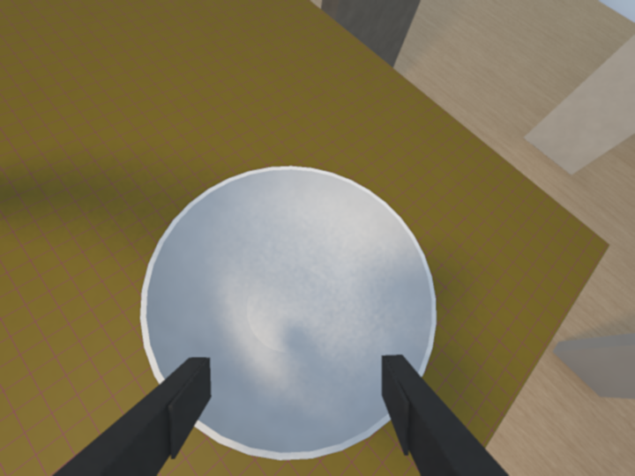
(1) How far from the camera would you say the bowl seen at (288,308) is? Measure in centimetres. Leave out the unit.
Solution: 25.7
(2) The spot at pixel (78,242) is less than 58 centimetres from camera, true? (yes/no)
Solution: yes
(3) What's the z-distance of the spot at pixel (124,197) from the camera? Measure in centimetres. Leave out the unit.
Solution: 28.1
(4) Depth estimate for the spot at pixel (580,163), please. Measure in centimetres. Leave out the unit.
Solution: 171.8
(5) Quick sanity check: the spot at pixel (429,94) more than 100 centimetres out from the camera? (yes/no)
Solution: yes
